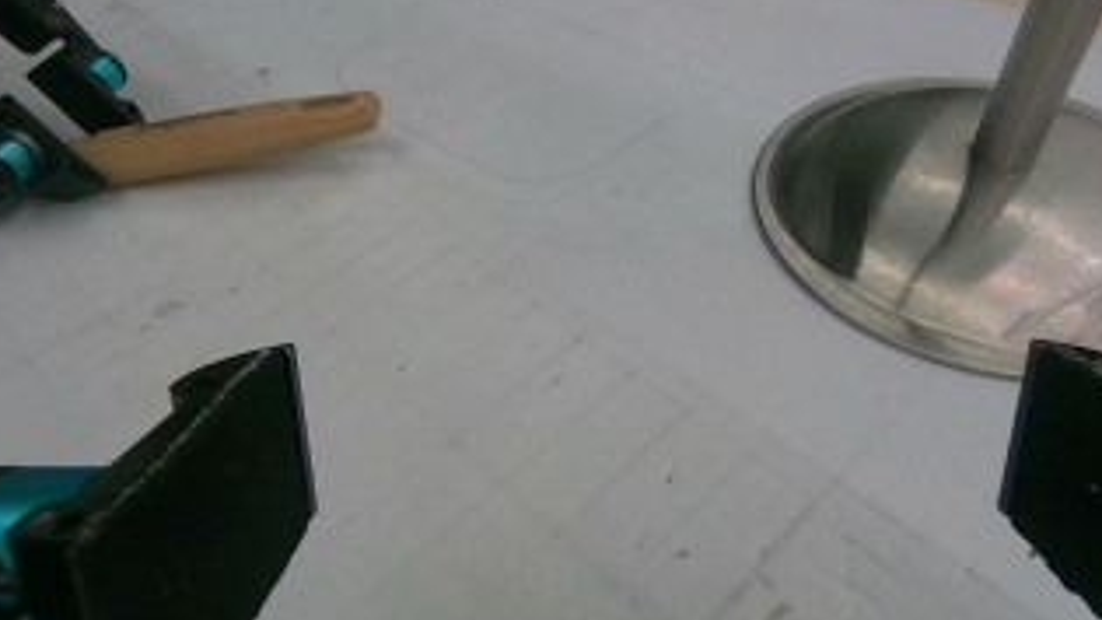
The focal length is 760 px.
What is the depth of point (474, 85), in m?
0.317
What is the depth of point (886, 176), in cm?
25.2
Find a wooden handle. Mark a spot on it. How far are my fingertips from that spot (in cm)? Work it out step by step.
Where the fingertips would meet: pixel (633, 386), depth ~ 11.2 cm
Wooden handle: pixel (201, 141), depth ~ 26.8 cm
Forward = object depth - fingertip depth = 26.8 - 11.2 = 15.6 cm
Right of the fingertips ~ -14.0 cm
Down from the fingertips ~ -7.7 cm
Total distance = sqrt(forward**2 + right**2 + down**2) = sqrt(15.6**2 + (-14.0)**2 + (-7.7)**2) = 22.3 cm
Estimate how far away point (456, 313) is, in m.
0.230
